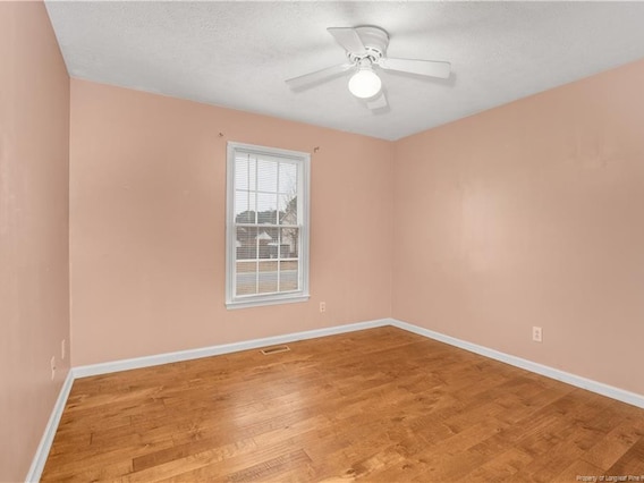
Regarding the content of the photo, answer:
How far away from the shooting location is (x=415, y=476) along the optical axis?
1.73 metres

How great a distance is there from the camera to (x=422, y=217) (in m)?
4.26

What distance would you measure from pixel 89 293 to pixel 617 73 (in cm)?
464

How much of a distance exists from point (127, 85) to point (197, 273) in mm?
1810

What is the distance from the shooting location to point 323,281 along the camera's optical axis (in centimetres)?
422

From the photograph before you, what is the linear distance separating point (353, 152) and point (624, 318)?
319 centimetres

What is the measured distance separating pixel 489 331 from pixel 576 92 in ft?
7.60

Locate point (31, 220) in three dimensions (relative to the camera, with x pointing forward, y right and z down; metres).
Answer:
(1.81, -1.49, -0.11)

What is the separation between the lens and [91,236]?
302 cm

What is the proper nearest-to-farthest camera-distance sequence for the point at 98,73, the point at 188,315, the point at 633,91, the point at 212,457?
the point at 212,457
the point at 633,91
the point at 98,73
the point at 188,315

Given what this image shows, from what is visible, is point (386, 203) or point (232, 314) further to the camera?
point (386, 203)

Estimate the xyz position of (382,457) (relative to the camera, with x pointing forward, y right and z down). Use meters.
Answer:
(1.88, 0.34, 1.20)

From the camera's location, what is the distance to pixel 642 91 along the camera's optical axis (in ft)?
7.84

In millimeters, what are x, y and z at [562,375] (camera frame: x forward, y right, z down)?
(2824, 2064, 1149)

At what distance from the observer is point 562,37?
2.19 metres

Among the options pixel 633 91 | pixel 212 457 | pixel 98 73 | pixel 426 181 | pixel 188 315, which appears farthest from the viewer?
pixel 426 181

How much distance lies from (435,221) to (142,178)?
3.17 meters

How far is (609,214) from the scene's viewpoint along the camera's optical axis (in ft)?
8.36

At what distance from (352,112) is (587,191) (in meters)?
2.30

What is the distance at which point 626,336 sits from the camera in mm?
2470

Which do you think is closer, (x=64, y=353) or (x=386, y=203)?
(x=64, y=353)

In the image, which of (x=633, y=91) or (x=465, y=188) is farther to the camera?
(x=465, y=188)

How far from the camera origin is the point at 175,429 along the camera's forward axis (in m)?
2.19
